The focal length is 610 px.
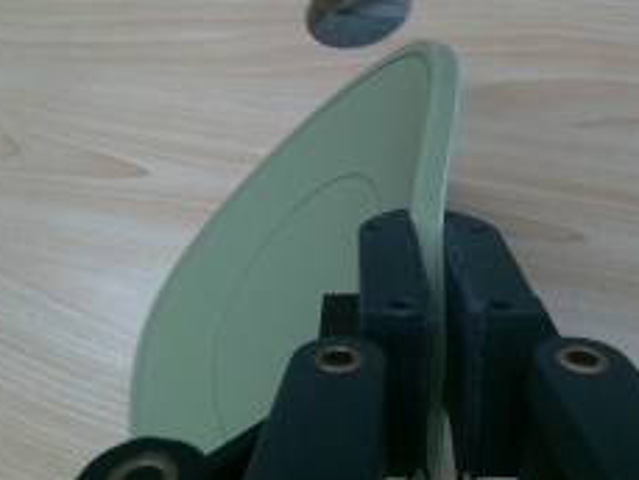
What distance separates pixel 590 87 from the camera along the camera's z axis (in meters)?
0.223

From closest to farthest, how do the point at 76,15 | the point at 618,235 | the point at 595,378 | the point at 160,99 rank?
1. the point at 595,378
2. the point at 618,235
3. the point at 160,99
4. the point at 76,15

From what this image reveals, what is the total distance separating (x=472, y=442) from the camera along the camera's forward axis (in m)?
0.079

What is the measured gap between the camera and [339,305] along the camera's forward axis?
0.094 m

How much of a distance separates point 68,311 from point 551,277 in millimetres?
178

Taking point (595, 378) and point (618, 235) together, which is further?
point (618, 235)

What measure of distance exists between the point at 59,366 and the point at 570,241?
187 mm

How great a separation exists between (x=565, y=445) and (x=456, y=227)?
0.052 meters

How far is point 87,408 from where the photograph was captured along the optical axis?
0.219 metres

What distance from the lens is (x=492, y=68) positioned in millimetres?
240

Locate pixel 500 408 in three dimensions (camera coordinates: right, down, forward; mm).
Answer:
(23, 22, 77)

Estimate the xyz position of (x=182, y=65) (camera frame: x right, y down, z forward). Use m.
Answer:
(-0.064, -0.082, 0.289)

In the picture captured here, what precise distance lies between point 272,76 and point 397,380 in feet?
0.707

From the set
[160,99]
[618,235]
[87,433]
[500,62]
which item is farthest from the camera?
[160,99]

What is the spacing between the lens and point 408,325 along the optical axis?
2.98 inches

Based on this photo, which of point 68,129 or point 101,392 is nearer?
point 101,392

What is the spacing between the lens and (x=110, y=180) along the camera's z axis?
26.7cm

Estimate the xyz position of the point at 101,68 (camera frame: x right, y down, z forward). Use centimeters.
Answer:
(-10.5, -8.4, 30.2)

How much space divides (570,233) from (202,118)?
0.161 metres

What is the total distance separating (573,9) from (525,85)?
4.4 cm

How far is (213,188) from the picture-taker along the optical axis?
0.822ft

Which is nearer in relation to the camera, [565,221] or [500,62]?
[565,221]

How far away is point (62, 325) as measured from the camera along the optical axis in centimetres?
23.9
